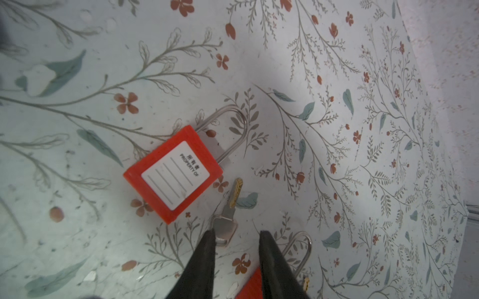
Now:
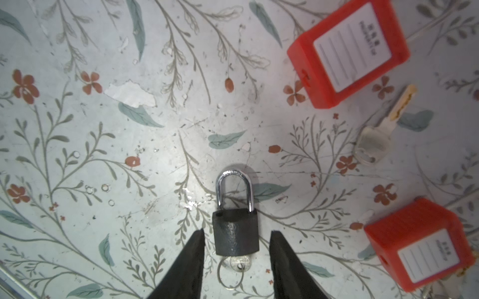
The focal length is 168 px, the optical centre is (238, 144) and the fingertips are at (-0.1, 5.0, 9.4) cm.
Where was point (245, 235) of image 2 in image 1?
out of view
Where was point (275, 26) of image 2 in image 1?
[112, 149]
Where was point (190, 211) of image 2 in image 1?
out of view
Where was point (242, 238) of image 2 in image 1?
out of view
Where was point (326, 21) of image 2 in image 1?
[151, 155]
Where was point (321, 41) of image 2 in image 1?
[149, 173]
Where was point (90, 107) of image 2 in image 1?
out of view
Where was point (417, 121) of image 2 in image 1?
[249, 202]
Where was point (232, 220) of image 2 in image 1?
out of view
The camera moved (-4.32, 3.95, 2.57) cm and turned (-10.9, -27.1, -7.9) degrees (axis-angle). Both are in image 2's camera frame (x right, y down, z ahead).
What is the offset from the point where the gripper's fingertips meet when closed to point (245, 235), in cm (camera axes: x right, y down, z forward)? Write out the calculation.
Same point in image 1: out of view, so can't triangulate
Depth by eye ≈ 11.5 cm
Right of the camera ≈ 0.5 cm
Down from the camera ≈ 5.8 cm
From the fingertips = (right, down, depth) − fingertips = (0.5, 5.8, 11.5) − (-0.1, 5.0, 9.4) = (0.6, 0.8, 2.1) cm
If I closed now, would that point be between the fingertips? maybe
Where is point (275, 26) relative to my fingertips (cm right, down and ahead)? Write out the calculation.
Same point in image 1: (112, 149)
Lens distortion: small, but non-square pixels can throw off triangulation
Depth by eye ≈ 10.0 cm
Right of the camera ≈ 2.3 cm
Down from the camera ≈ -6.6 cm
From the fingertips = (right, down, depth) − fingertips = (2.3, -6.6, 10.0) − (-0.1, 5.0, 9.4) = (2.4, -11.6, 0.6) cm
If I closed now, would that point be between the fingertips? no
